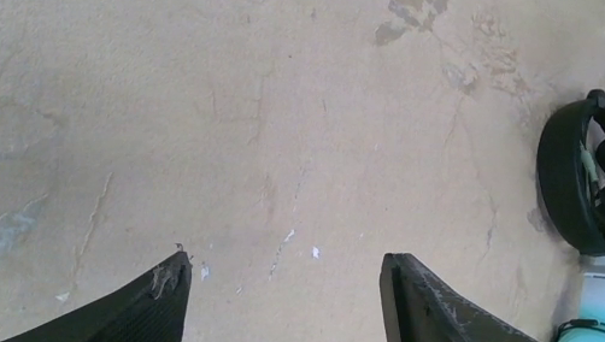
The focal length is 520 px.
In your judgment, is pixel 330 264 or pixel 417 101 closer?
pixel 330 264

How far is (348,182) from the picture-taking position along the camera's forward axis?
12.42 inches

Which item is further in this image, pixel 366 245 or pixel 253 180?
pixel 366 245

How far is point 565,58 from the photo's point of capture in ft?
1.694

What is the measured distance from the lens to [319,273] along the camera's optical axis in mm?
299

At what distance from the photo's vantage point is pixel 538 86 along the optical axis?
47.7 cm

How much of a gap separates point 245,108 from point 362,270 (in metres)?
0.126

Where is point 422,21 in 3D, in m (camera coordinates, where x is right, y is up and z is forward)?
(0.086, 0.107, 0.366)

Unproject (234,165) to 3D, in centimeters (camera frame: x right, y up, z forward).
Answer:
(-3.4, 0.3, 26.4)

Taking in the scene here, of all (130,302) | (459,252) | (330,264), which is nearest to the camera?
(130,302)

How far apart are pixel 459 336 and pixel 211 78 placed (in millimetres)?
196

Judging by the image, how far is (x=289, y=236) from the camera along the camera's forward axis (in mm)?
286

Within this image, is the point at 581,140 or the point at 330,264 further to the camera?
the point at 581,140

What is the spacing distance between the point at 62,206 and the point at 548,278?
1.439 feet

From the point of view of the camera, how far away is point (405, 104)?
35.2 cm

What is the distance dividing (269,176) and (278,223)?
2.6cm

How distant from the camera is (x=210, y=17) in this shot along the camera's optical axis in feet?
0.845

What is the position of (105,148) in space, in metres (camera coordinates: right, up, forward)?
(-0.084, 0.009, 0.224)

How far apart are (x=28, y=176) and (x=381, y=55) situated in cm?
22.0

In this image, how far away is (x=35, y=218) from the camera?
20.6cm

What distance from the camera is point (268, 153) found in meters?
0.278

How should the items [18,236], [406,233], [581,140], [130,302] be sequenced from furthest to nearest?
[581,140], [406,233], [18,236], [130,302]

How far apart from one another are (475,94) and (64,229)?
1.037ft
